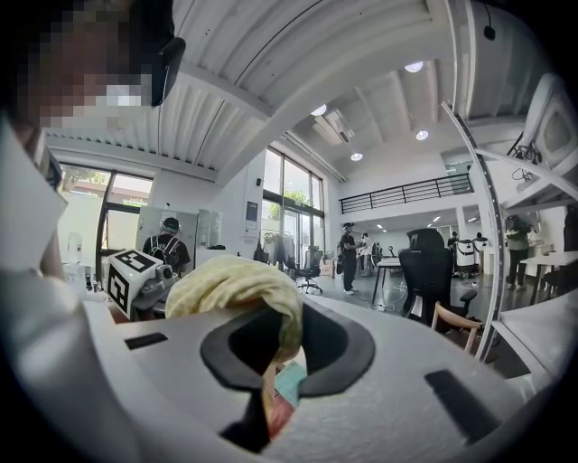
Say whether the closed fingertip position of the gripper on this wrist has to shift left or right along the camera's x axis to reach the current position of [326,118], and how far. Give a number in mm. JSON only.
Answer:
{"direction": "right", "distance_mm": 1176}

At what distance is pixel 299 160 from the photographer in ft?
17.038

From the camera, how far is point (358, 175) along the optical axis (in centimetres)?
641.0

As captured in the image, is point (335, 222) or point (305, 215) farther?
point (335, 222)

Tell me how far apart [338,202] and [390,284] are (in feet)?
15.391

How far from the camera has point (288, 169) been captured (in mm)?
4991

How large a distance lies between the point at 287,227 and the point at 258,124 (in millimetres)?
3429

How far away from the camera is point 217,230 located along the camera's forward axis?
2.270 m

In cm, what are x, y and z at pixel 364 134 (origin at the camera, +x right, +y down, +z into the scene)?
(327.5, -412.0, 503.9)

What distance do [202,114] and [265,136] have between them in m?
0.902

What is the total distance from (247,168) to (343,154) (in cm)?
552.6

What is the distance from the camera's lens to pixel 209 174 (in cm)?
252.6

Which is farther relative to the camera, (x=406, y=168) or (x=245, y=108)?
(x=406, y=168)

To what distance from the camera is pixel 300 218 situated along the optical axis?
5.099 m

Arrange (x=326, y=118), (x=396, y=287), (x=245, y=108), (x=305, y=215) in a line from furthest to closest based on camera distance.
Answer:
(x=305, y=215)
(x=326, y=118)
(x=396, y=287)
(x=245, y=108)

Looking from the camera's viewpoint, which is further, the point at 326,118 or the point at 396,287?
the point at 326,118

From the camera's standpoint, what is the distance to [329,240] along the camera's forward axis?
5.915 meters

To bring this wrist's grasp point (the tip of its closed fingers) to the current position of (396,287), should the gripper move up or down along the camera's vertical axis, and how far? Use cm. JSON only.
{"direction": "down", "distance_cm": 156.0}

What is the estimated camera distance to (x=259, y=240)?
3.379 meters

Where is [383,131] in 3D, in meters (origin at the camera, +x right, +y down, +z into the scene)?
(4.110, -4.222, 4.700)

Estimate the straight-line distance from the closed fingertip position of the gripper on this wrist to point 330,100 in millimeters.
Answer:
1567

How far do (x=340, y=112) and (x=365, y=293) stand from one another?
5.411m

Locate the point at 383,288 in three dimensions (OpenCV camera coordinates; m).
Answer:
(2.396, 1.634, 2.988)

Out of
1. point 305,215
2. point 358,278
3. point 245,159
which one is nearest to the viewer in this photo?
point 245,159

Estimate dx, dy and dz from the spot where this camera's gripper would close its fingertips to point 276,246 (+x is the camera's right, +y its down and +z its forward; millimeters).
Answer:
(-378, 481, 3348)

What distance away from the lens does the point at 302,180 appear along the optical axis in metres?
5.513

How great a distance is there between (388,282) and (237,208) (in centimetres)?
470.5
